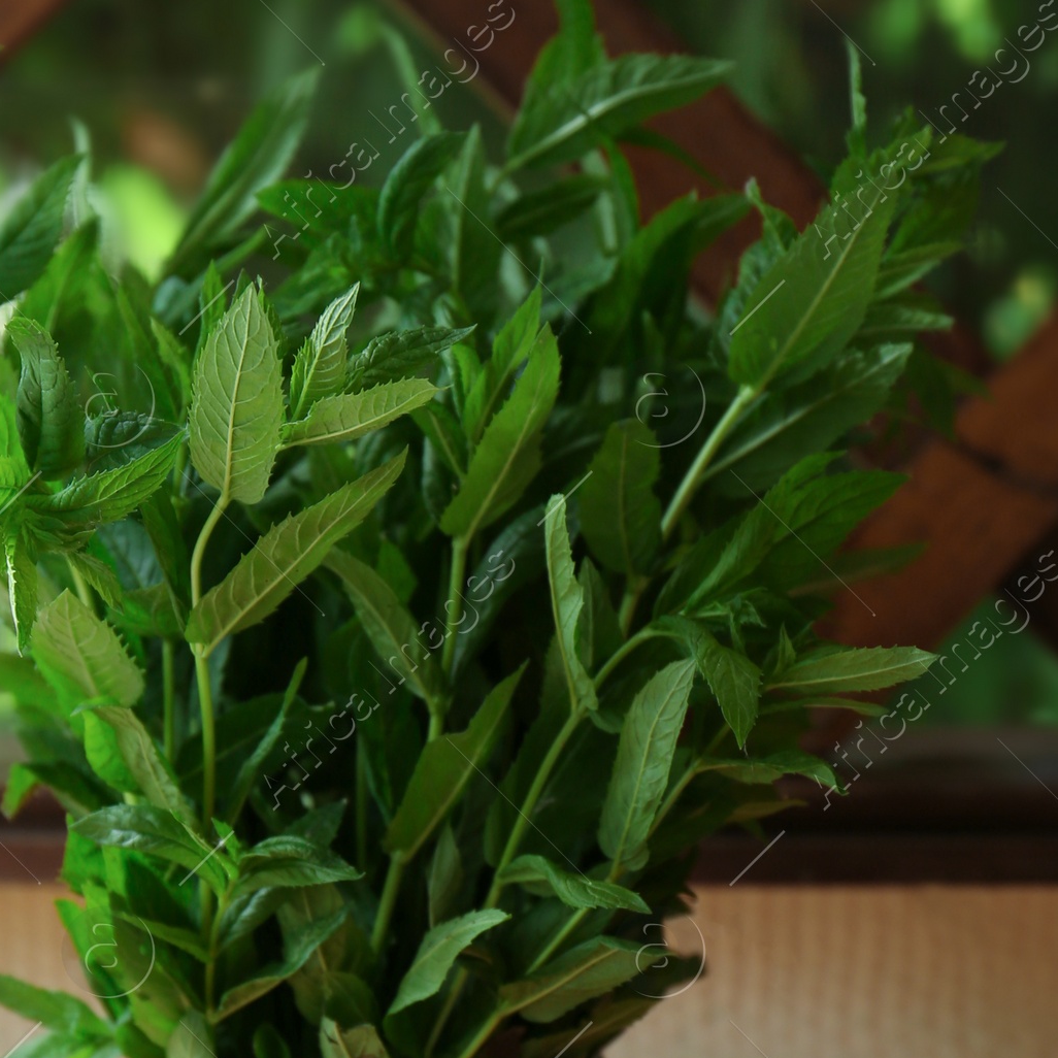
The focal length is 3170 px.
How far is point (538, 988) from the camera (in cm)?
49.1
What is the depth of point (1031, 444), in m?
0.636
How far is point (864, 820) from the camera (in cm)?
63.2
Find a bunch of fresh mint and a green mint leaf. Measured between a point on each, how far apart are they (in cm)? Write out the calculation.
Bunch of fresh mint: pixel (375, 554), depth ≈ 49.8 cm
Green mint leaf: pixel (603, 105), depth ≈ 51.9 cm
Difference in the image plane ≈ 8.3 cm
Depth difference = 51.9 − 49.8 = 2.1 cm
Straight-line distance = √(difference in the image plane² + depth difference²) = √(8.3² + 2.1²) = 8.6 cm
